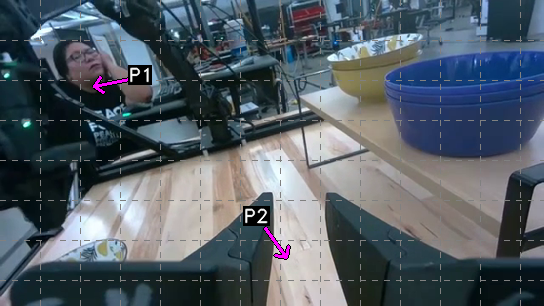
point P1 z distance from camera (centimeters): 139
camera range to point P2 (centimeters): 36
